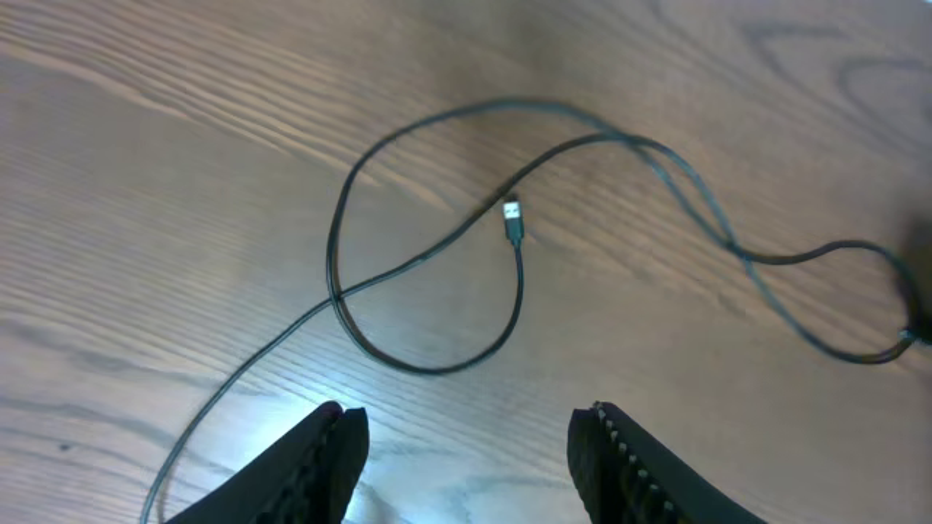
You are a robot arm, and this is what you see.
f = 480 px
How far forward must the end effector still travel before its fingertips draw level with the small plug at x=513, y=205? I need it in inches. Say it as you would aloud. Twelve inches.
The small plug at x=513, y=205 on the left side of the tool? Nope.
